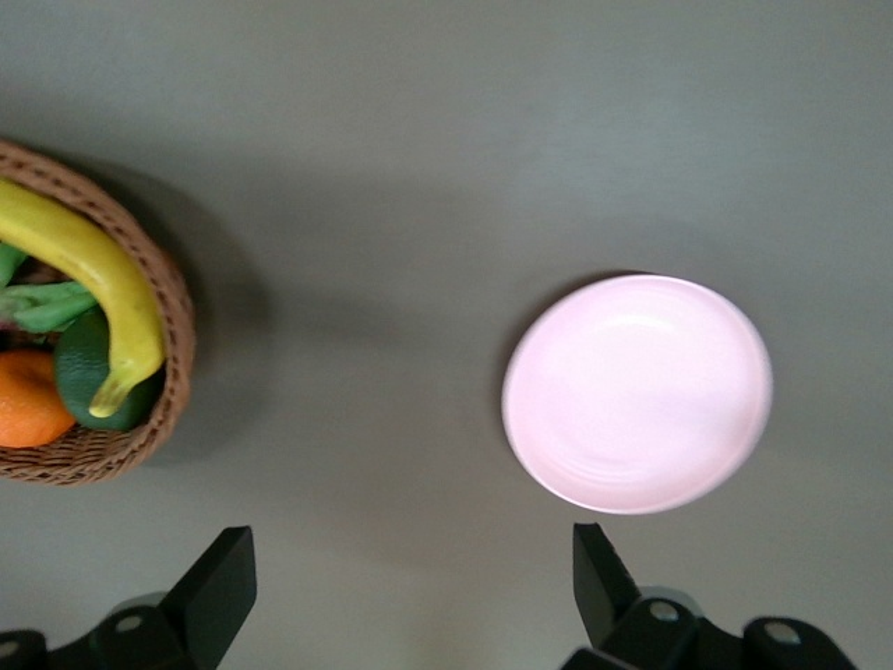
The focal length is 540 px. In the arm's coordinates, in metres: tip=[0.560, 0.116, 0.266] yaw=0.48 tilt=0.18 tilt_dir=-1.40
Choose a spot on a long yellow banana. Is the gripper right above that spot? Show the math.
Long yellow banana: pixel (42, 226)
Where the gripper would land: (452, 314)
Error right in the image ≈ -0.267 m
Error up in the image ≈ 0.075 m
Image right, in the arm's axes = (cos(yaw), sin(yaw)) = (cos(0.48), sin(0.48)) = (0.887, 0.462)
Image up, in the arm's axes = (-sin(yaw), cos(yaw)) = (-0.462, 0.887)
Move = error right × image right + error up × image up = -0.267 × (0.887, 0.462) + 0.075 × (-0.462, 0.887) = (-0.271, -0.057) m
Goal = tip + move = (0.560, 0.116) + (-0.271, -0.057) = (0.289, 0.059) m
Distance to move = √((-0.271)² + (-0.057)²) = 0.277 m
Lined up (within 0.02 m)? 0.277 ≥ 0.02, so no
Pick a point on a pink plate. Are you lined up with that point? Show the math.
Pink plate: pixel (636, 391)
Where the gripper would land: (452, 314)
Error right in the image ≈ 0.146 m
Error up in the image ≈ -0.061 m
Image right, in the arm's axes = (cos(yaw), sin(yaw)) = (cos(0.48), sin(0.48)) = (0.887, 0.462)
Image up, in the arm's axes = (-sin(yaw), cos(yaw)) = (-0.462, 0.887)
Move = error right × image right + error up × image up = 0.146 × (0.887, 0.462) + (-0.061) × (-0.462, 0.887) = (0.158, 0.013) m
Goal = tip + move = (0.560, 0.116) + (0.158, 0.013) = (0.718, 0.129) m
Distance to move = √(0.158² + 0.013²) = 0.159 m
Lined up (within 0.02 m)? 0.159 ≥ 0.02, so no
